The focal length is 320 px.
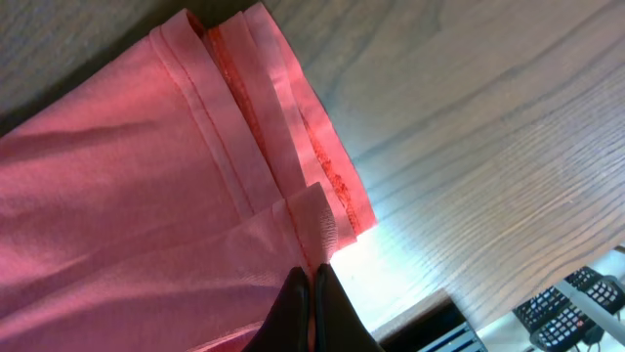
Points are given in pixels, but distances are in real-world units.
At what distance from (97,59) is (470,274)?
11.56 inches

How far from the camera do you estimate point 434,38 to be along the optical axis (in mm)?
174

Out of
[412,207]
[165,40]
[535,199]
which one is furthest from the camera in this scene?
[535,199]

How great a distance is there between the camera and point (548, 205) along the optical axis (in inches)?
9.70

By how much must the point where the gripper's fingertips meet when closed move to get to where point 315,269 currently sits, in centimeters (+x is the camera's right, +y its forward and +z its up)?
(0.2, 0.3, 0.6)

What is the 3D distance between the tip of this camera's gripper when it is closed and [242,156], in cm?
9.8

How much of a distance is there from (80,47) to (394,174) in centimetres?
18.1

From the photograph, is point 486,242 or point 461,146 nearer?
point 461,146

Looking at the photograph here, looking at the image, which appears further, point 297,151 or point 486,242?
point 486,242

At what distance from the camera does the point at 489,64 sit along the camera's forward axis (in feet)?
0.612

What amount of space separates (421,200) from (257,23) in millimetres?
153

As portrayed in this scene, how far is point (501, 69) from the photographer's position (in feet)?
0.622

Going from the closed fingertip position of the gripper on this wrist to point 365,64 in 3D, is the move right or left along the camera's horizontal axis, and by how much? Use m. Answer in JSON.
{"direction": "right", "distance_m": 0.031}

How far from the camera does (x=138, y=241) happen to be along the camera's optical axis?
0.596 feet

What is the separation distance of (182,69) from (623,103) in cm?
28.8

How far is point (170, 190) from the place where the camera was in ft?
0.577

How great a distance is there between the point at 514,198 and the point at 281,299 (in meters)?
0.229

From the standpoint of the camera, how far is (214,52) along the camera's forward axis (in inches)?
6.06

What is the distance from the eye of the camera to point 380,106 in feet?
0.604

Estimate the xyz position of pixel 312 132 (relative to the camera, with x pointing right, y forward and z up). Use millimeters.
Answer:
(2, 179, 24)

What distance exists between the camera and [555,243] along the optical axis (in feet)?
0.877

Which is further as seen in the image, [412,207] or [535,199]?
[535,199]

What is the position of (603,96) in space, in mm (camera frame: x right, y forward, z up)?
(199, 213, 53)

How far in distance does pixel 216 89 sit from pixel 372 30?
0.087 m

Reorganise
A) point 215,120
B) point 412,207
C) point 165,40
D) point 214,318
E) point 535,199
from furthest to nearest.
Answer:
point 535,199 > point 412,207 > point 214,318 > point 215,120 > point 165,40

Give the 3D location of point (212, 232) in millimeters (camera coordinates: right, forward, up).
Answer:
(-57, 185, -34)

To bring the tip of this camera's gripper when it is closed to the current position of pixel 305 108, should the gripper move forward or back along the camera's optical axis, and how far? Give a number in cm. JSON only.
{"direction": "forward", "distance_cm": 7.9}
